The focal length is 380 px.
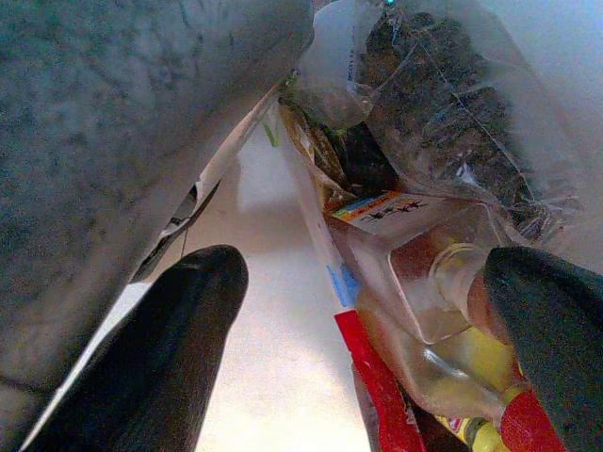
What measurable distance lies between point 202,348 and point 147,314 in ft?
0.041

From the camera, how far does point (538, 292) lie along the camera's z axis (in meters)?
0.078

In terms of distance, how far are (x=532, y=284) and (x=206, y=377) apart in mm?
70

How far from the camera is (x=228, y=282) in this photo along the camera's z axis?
87 millimetres

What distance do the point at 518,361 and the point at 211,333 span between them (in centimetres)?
7.0

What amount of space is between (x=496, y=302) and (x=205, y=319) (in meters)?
0.070

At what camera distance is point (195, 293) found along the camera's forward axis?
0.236 feet

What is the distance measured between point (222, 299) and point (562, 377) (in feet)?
0.226

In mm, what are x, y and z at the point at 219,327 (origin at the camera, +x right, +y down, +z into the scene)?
(-18, 23, 82)

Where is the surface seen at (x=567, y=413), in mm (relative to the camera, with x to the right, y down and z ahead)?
(50, 36, 71)

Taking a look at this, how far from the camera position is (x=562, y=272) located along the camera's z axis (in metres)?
0.076

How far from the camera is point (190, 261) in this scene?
82 millimetres

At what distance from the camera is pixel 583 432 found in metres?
0.071

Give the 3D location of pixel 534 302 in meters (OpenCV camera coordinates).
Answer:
(0.049, 0.017, 0.079)

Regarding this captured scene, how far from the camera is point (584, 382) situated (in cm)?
6.9

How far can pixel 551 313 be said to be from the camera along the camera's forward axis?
74 millimetres

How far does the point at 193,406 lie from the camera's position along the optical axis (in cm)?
7.0
